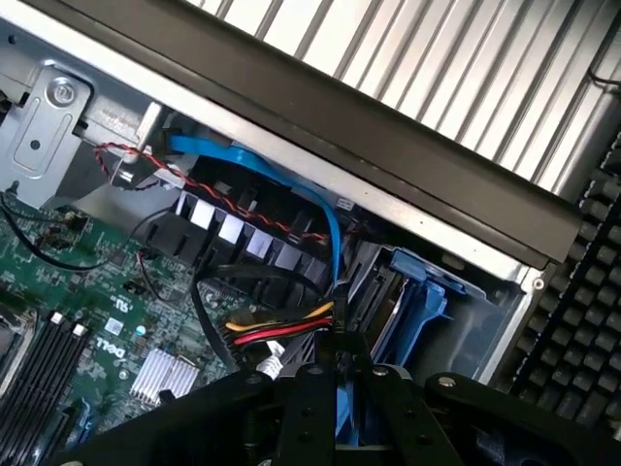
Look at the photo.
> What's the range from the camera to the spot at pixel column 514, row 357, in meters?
0.326 meters
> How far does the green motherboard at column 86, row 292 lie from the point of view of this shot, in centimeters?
32.8 centimeters
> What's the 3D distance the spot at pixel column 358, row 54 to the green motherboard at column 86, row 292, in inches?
12.7 inches
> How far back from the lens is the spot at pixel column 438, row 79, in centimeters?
35.0 centimeters
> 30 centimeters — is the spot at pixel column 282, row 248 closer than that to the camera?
yes
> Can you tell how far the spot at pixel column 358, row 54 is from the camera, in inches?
13.7 inches
